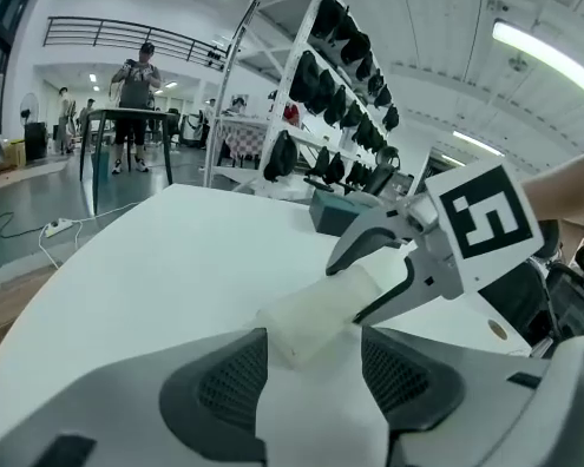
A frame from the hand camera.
* **the case at (313, 320) z distance from camera:** 6.2 inches
* **farther from camera (the surface at (321, 331) vs the surface at (158, 184)):** The surface at (158, 184)
* **proximity winner the surface at (431, 102) vs the surface at (375, 131):** The surface at (375, 131)
* **front-most of the surface at (382, 176), the surface at (450, 287):** The surface at (450, 287)
* **distance from the surface at (382, 176) to the case at (313, 320):** 49.0 inches
* **lens-to-surface at (245, 178) distance:** 45.1 inches
* **spatial distance the surface at (321, 331) to the surface at (450, 287):** 4.8 inches
* **the surface at (375, 131) distance from the surface at (245, 178):** 53.3 inches
